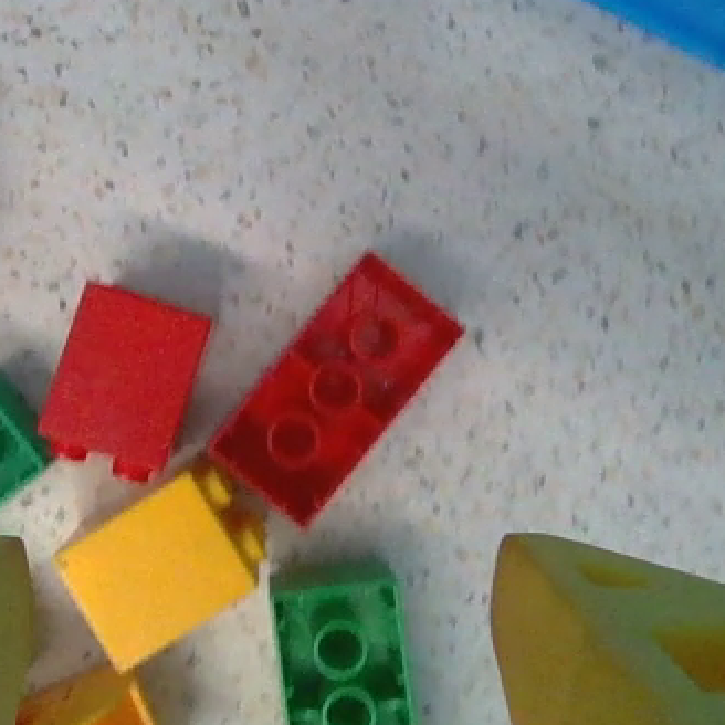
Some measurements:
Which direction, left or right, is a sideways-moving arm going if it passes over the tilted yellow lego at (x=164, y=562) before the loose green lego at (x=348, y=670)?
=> right
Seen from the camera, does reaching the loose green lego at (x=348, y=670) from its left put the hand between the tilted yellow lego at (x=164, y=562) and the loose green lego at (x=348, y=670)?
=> yes
